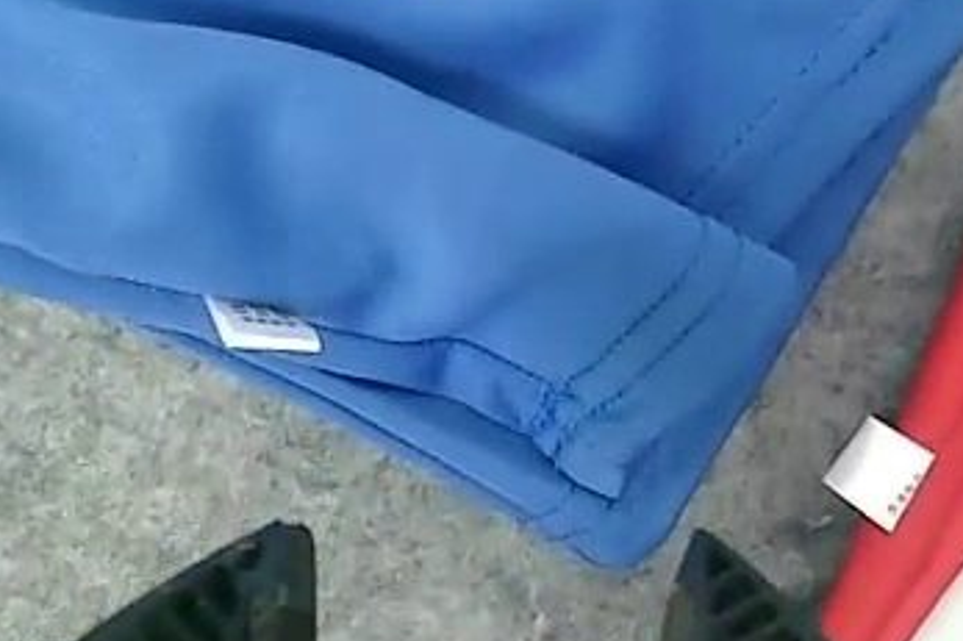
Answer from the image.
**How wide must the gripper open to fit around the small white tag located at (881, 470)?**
1.3 centimeters

